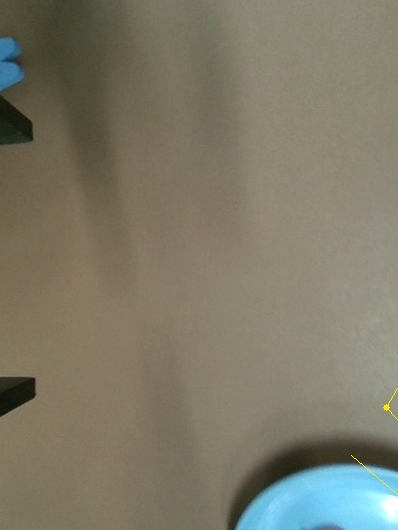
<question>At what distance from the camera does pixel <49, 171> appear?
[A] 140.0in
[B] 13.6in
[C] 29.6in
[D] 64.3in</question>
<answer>B</answer>
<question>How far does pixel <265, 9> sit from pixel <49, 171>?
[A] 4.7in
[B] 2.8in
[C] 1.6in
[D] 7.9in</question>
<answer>D</answer>
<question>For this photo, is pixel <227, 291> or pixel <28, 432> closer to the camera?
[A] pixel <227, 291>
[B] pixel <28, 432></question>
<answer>A</answer>
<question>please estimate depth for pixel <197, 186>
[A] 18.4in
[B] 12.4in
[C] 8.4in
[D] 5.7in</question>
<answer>B</answer>
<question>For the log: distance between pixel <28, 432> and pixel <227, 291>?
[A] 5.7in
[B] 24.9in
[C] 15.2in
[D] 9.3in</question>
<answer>D</answer>
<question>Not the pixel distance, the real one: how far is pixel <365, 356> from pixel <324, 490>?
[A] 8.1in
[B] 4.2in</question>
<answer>B</answer>
